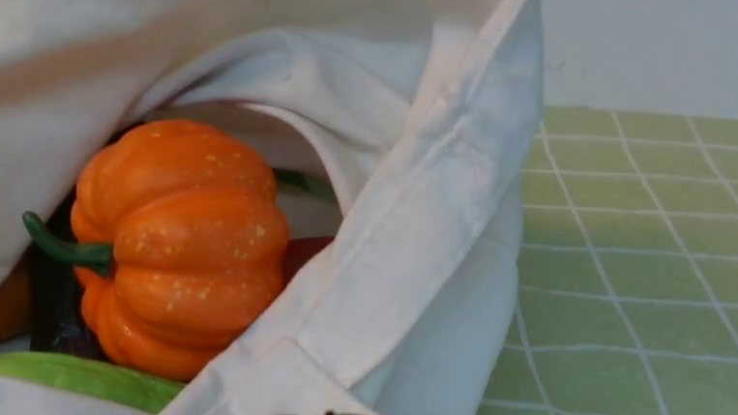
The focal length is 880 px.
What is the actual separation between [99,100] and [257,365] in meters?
0.150

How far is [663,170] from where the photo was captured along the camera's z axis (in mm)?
520

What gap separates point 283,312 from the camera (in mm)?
184

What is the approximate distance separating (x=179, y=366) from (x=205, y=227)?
0.046m

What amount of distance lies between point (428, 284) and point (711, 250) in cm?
32.0

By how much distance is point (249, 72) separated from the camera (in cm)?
28.8

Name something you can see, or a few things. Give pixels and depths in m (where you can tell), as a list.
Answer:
- pumpkin [185, 248]: 0.259 m
- bag [446, 277]

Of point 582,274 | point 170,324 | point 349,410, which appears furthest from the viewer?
point 582,274

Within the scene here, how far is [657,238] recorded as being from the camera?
1.507 ft

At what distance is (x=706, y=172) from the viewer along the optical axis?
52.0cm

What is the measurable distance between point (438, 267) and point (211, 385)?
0.174ft

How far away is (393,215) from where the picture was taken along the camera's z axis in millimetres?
172

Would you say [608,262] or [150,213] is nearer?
[150,213]

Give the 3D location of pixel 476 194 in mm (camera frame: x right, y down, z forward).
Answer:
(21, -2, 173)

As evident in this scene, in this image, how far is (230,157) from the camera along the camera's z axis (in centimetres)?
27.7

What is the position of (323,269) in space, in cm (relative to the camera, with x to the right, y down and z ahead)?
(-0.9, 1.3, 17.9)

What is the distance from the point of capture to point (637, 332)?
15.52 inches

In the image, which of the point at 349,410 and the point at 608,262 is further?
the point at 608,262
